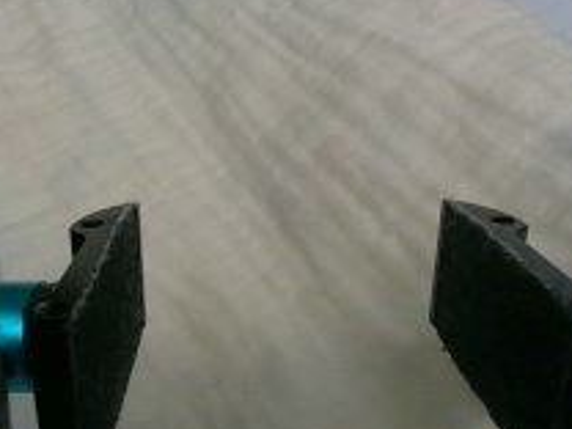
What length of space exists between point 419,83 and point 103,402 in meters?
0.123

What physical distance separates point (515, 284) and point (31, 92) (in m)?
0.154

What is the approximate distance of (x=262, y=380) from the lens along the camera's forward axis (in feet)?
0.399

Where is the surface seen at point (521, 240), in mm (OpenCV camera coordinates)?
(32, 4, 85)

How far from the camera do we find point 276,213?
145mm

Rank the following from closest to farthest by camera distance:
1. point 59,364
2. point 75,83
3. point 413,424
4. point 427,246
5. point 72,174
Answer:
point 59,364 → point 413,424 → point 427,246 → point 72,174 → point 75,83

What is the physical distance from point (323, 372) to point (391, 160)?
57mm

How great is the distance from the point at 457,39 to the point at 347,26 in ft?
0.103

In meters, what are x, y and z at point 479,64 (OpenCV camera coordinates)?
(0.051, -0.040, 0.166)

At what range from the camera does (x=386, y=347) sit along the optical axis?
0.406 ft

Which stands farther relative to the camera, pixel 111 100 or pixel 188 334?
pixel 111 100

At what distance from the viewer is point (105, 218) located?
0.090 m

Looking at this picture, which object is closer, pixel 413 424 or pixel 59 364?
pixel 59 364

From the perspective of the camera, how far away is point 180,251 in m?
0.141

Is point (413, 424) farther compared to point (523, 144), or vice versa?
point (523, 144)

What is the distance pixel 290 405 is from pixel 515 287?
0.189ft

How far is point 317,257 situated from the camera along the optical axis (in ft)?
0.449

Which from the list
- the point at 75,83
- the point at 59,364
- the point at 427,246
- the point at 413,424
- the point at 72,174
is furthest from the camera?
the point at 75,83

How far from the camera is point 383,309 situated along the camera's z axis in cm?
12.9

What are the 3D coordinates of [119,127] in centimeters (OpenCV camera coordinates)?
(-4.7, -2.4, 16.6)

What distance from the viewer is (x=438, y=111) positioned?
15.8 cm

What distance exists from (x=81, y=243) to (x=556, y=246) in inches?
3.41

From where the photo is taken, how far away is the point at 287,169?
152 millimetres
